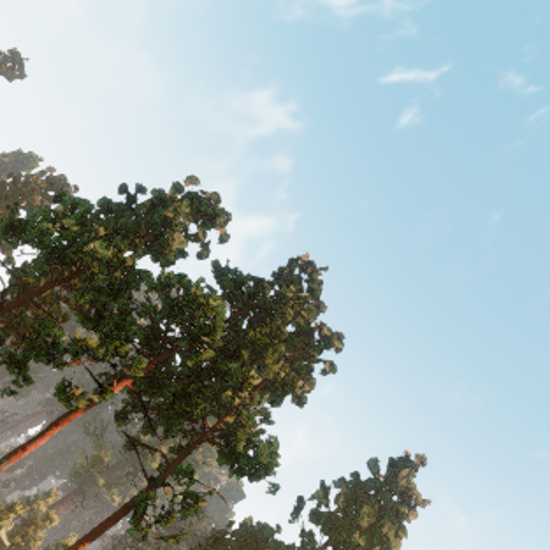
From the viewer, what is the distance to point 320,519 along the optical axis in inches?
2198

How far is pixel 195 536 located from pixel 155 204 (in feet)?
189

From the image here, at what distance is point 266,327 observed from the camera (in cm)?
4587

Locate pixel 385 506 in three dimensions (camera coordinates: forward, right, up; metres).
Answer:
(58.23, 12.01, -24.33)

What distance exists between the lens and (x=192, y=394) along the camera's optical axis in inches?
1706

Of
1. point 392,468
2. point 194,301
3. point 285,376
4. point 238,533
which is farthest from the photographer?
point 392,468

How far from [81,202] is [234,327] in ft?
49.4

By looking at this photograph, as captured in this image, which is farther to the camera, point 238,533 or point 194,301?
point 238,533

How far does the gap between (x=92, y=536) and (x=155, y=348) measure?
43.6 feet

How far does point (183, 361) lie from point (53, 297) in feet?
50.1

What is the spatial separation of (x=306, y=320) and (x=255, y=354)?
7.29 m

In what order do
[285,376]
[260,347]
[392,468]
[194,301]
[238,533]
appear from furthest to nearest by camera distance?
[392,468]
[238,533]
[285,376]
[260,347]
[194,301]

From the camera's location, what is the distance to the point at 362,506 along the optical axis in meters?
55.8

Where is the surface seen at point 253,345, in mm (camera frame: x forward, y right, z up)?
(44413, -1243, -5459)

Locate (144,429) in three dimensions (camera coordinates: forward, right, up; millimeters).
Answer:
(44284, -9293, -11609)

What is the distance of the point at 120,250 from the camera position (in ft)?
127

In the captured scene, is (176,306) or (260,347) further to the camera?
(260,347)

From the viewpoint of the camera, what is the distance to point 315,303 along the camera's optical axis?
52.8 metres

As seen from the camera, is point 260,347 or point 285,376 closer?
point 260,347

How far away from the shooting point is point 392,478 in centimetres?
6109

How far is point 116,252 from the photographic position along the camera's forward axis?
3882cm

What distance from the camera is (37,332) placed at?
37.9m

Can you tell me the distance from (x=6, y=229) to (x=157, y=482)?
1943 centimetres
